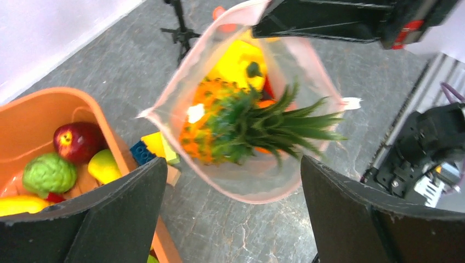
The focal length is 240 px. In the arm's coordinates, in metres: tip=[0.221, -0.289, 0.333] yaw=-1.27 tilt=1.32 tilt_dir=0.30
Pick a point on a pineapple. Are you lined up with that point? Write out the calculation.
Pineapple: pixel (230, 127)
Going straight down, the gripper lands at: (234, 214)
Offset right in the image ≈ -0.003 m
Offset up in the image ≈ 0.054 m
Image right, in the arm's axes = (cos(yaw), sin(yaw)) = (cos(-1.27), sin(-1.27)) = (0.296, -0.955)
Image up, in the arm's axes = (-sin(yaw), cos(yaw)) = (0.955, 0.296)
Move = offset right * image right + offset up * image up = -0.003 * (0.296, -0.955) + 0.054 * (0.955, 0.296) = (0.051, 0.019) m
New position = tip + move = (0.221, -0.289) + (0.051, 0.019) = (0.272, -0.270) m
Distance to move = sqrt(0.051^2 + 0.019^2) = 0.054 m
Lined up (within 0.02 m)? 0.054 >= 0.02, so no
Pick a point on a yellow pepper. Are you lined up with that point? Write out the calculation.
Yellow pepper: pixel (20, 204)
Going straight down, the gripper lands at: (234, 214)
Offset right in the image ≈ -0.330 m
Offset up in the image ≈ 0.007 m
Image right, in the arm's axes = (cos(yaw), sin(yaw)) = (cos(-1.27), sin(-1.27)) = (0.296, -0.955)
Image up, in the arm's axes = (-sin(yaw), cos(yaw)) = (0.955, 0.296)
Move = offset right * image right + offset up * image up = -0.330 * (0.296, -0.955) + 0.007 * (0.955, 0.296) = (-0.091, 0.317) m
New position = tip + move = (0.221, -0.289) + (-0.091, 0.317) = (0.130, 0.028) m
Distance to move = sqrt((-0.091)^2 + 0.317^2) = 0.330 m
Lined up (within 0.02 m)? 0.330 >= 0.02, so no
